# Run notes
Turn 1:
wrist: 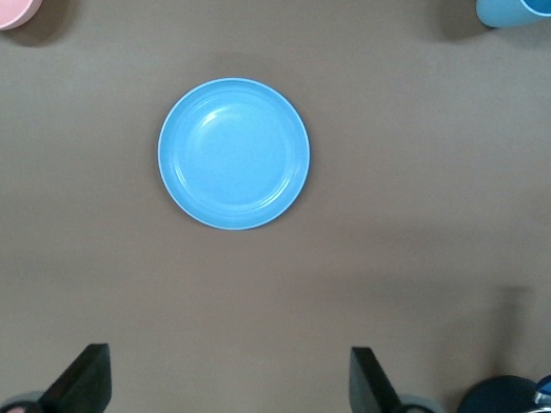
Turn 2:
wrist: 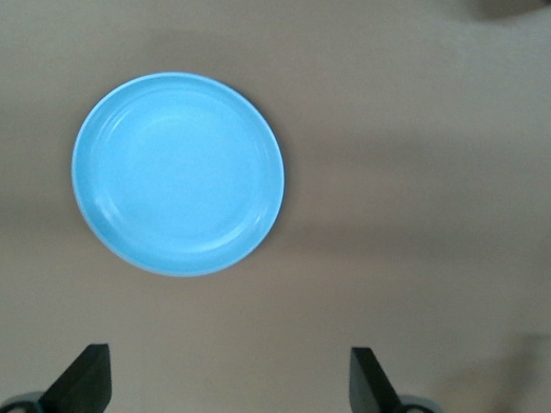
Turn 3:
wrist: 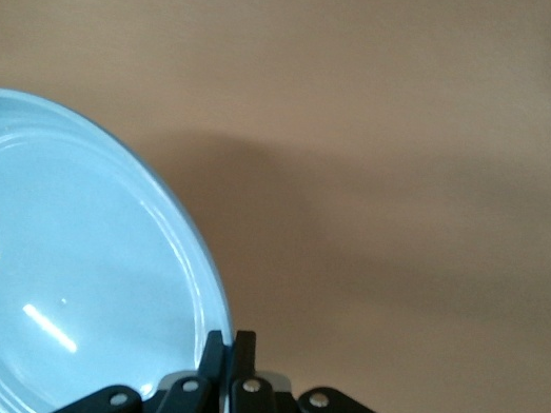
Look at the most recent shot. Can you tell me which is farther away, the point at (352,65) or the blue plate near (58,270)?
The point at (352,65)
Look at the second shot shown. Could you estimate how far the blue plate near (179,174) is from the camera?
39.8 centimetres
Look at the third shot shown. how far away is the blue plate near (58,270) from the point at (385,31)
25.2 centimetres
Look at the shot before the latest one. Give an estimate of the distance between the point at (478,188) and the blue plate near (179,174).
30.7 centimetres
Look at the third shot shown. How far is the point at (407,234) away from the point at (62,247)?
25.1 centimetres
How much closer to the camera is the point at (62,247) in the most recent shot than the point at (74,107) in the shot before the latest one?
22.0 centimetres
